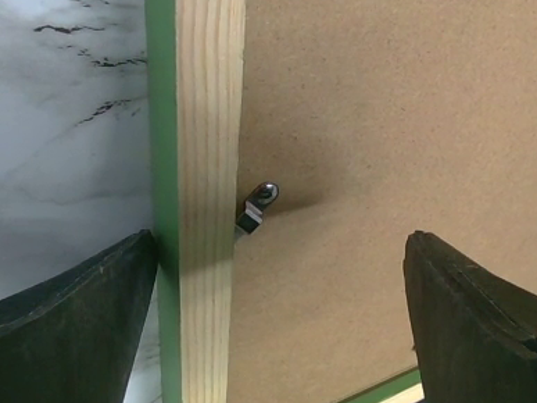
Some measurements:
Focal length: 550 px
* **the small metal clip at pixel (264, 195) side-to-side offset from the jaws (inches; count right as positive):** -0.2
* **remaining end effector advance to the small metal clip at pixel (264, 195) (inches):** 0.5
